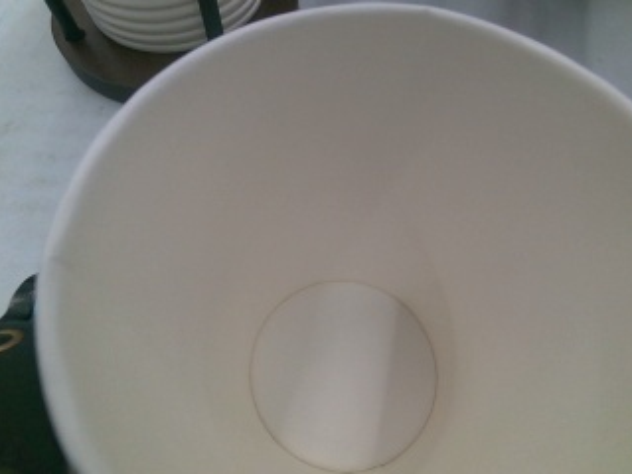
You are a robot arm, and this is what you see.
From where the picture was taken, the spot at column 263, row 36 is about 0.069 m away.
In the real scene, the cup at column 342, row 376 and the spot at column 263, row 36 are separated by 0.084 m, point to point.
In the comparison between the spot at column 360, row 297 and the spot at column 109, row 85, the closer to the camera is the spot at column 360, row 297.
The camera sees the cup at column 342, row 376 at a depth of 0.114 m.
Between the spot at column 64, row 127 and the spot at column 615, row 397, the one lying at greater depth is the spot at column 64, row 127.
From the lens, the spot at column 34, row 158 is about 0.164 m away.
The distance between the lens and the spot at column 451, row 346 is 0.106 m.
